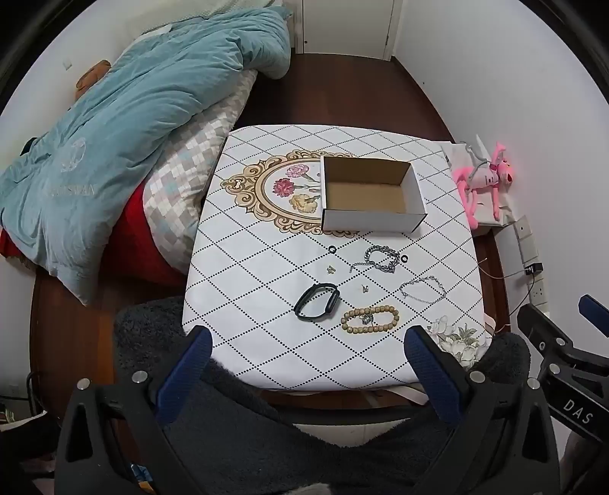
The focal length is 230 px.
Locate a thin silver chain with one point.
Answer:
[422,289]

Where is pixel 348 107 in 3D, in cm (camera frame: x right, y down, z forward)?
(26.0, -95.3, 123.5)

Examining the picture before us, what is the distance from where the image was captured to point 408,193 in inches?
16.35

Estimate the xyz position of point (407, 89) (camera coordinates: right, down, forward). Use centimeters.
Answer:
(81.1, -136.1, 138.1)

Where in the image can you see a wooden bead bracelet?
(370,320)

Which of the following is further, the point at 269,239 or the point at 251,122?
the point at 251,122

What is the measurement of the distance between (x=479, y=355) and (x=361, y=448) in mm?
279

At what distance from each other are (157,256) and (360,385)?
1.682 feet

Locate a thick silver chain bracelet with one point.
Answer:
[381,259]

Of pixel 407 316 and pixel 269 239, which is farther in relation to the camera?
pixel 269 239

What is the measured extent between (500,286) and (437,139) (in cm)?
95.6

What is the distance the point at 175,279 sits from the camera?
572mm

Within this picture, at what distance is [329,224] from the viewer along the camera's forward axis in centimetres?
39.1

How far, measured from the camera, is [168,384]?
0.208ft

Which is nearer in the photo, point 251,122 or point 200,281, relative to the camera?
point 200,281

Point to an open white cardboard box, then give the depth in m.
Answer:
[370, 196], 0.444 m

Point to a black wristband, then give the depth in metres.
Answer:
(317, 302), 0.373 metres

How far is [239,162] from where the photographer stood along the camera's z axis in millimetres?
480

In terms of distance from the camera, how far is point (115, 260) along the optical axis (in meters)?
0.50

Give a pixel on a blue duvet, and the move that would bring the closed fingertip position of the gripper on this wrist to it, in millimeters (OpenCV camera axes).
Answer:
(133, 126), offset (-362, -311, 196)

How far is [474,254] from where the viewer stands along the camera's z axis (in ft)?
1.31

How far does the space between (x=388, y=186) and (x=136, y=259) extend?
63.5cm

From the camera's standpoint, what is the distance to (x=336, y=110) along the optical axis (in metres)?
1.22
